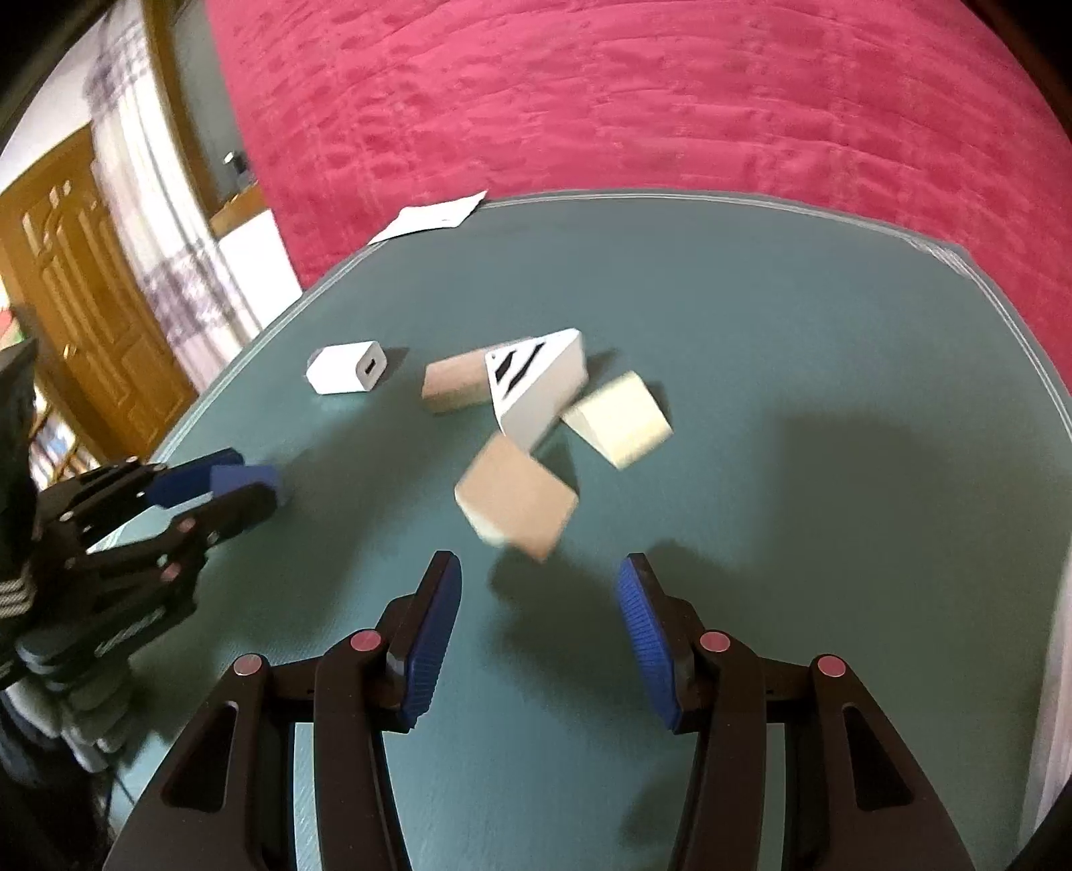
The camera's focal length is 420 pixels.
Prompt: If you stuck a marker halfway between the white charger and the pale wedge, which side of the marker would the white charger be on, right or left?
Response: Left.

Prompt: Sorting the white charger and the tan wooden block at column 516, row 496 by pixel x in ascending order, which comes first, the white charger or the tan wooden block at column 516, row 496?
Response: The white charger.

